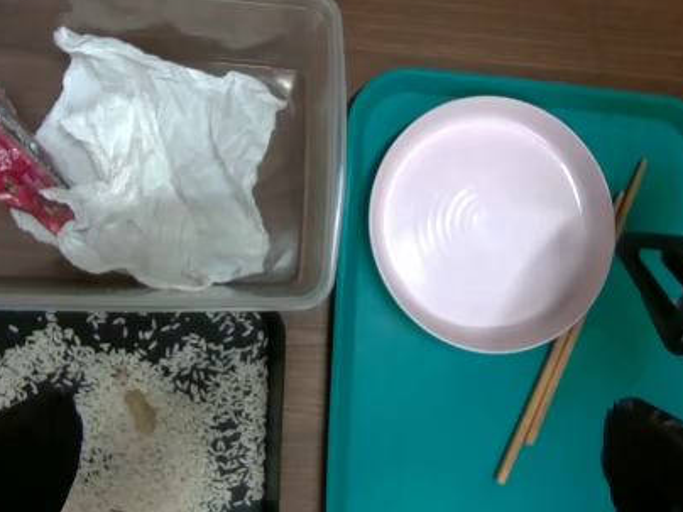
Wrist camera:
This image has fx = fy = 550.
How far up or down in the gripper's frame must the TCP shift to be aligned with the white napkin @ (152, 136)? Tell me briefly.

You'd move 3.8 centimetres down.

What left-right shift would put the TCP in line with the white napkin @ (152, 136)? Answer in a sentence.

The side-to-side move that centers the gripper on the white napkin @ (152, 136) is 13.2 centimetres left.

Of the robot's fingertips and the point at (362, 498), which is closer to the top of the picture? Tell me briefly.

The robot's fingertips are nearer the top of the picture than the point at (362, 498).

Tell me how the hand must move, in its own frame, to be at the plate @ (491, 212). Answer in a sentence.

It's 11.0 centimetres right, 10.3 centimetres down and 30.9 centimetres forward in the gripper's frame.

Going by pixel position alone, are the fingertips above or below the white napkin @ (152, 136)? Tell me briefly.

The fingertips appear below the white napkin @ (152, 136) in the picture.

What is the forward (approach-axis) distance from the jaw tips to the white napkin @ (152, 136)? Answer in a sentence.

Along where the gripper points, the separation between its tips and the white napkin @ (152, 136) is 29.1 centimetres.

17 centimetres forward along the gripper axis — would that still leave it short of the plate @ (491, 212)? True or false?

true

